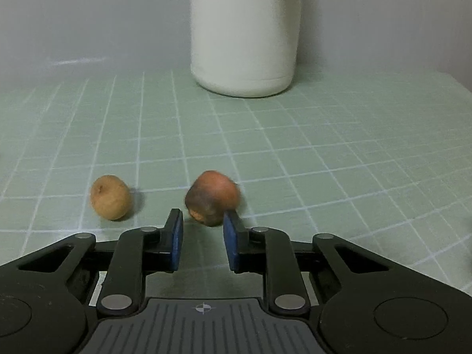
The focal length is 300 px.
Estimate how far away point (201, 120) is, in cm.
28.5
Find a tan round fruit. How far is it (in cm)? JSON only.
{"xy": [110, 196], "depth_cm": 16.7}
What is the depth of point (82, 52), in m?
0.40
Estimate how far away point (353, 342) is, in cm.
4.3
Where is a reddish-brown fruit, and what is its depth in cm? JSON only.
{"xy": [213, 194], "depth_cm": 15.7}
